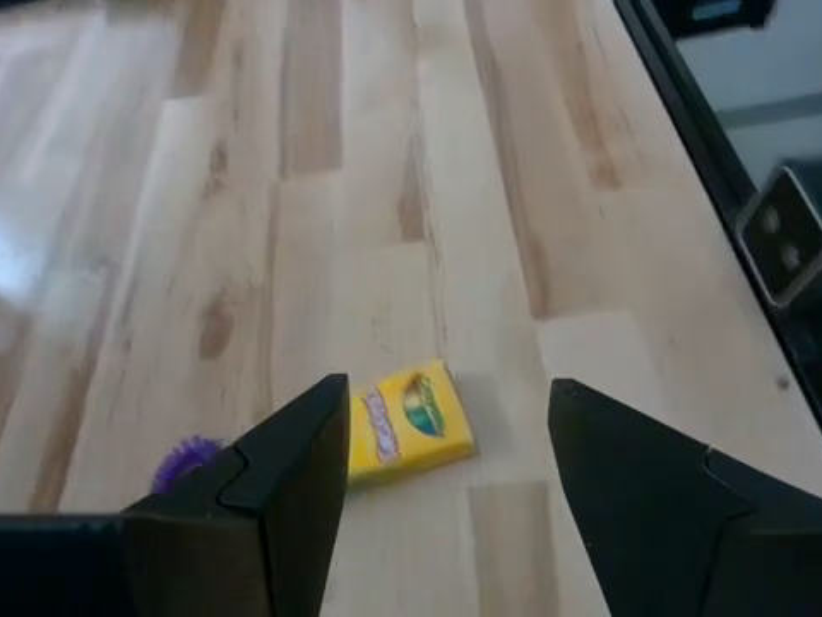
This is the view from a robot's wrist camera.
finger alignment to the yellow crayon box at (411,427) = Left 5 mm; down 64 mm
